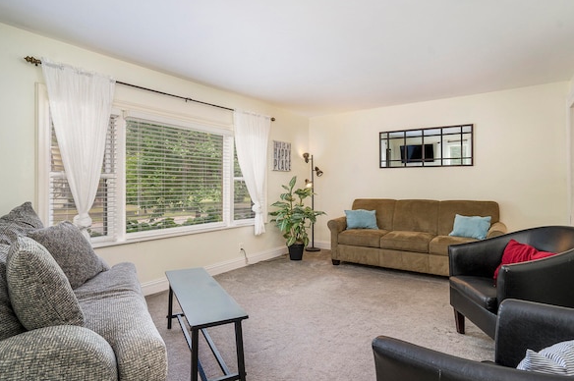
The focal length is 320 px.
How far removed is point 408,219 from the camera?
4.81 metres

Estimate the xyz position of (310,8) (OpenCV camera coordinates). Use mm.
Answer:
(166, -1327, 2283)

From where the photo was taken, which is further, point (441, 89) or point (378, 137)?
point (378, 137)

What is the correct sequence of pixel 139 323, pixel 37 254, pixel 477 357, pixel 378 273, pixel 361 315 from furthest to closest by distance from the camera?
1. pixel 378 273
2. pixel 361 315
3. pixel 477 357
4. pixel 139 323
5. pixel 37 254

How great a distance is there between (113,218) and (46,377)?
7.84 ft

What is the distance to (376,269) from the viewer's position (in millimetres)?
4613

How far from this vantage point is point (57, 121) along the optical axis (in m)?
2.70

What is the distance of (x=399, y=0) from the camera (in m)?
2.21

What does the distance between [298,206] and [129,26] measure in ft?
11.7

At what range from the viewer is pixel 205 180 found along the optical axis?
4.16 m

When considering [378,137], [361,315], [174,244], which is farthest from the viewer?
[378,137]

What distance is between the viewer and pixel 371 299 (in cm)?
336

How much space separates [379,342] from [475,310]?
1556 millimetres

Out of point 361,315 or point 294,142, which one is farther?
point 294,142

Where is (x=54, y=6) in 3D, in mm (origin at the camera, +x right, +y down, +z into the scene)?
(-1683, -1333, 2206)

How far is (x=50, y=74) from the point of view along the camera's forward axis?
2661 mm

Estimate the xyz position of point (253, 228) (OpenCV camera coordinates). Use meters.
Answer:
(-0.52, 0.57, 4.82)

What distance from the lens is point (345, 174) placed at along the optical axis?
576cm

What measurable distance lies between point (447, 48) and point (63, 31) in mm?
3427

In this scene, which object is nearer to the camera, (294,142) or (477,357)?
(477,357)

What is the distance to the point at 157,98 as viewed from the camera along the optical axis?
3.54m

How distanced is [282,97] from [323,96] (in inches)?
23.9

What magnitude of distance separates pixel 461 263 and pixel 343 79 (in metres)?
2.41
